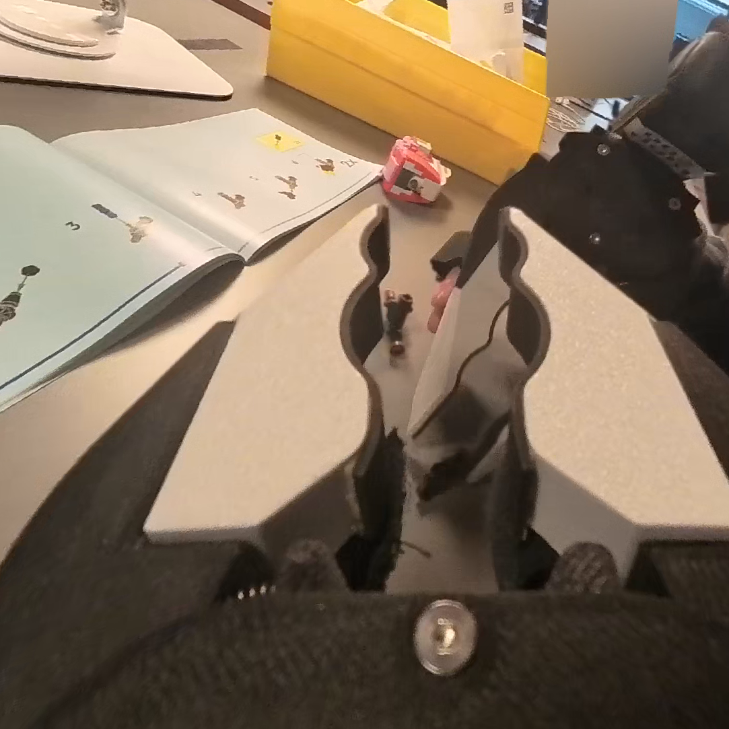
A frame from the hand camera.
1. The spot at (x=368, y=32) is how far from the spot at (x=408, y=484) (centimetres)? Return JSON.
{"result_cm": 41.9}
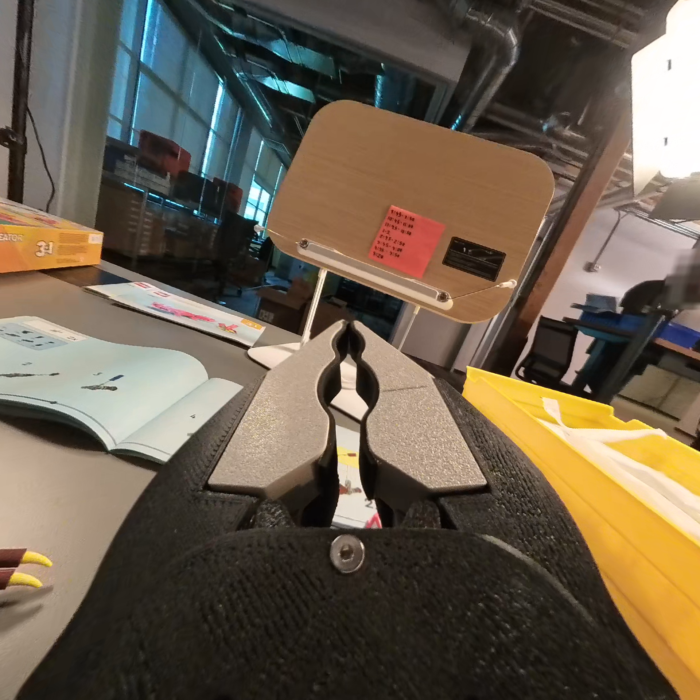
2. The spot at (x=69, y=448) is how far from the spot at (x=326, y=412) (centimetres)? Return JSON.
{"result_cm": 19.3}
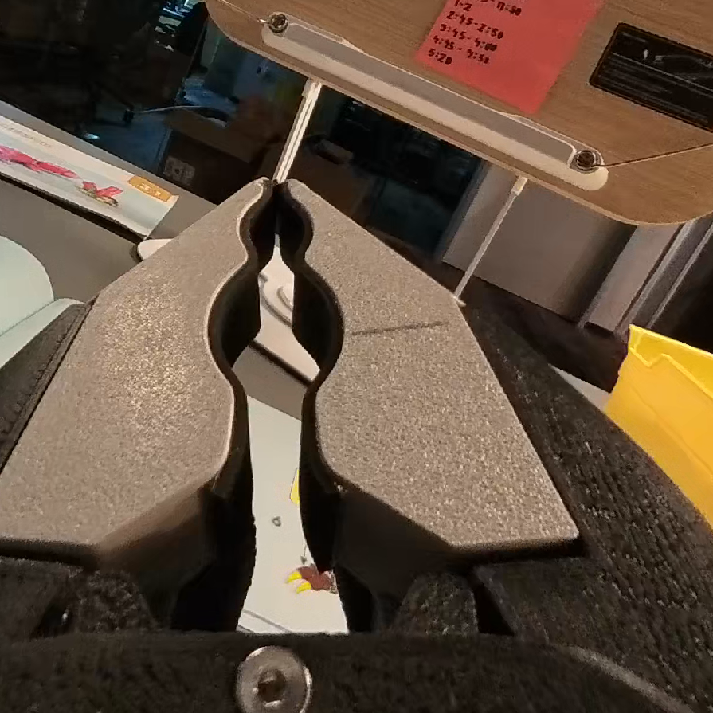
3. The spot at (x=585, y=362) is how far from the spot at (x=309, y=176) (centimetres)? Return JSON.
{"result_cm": 172.0}
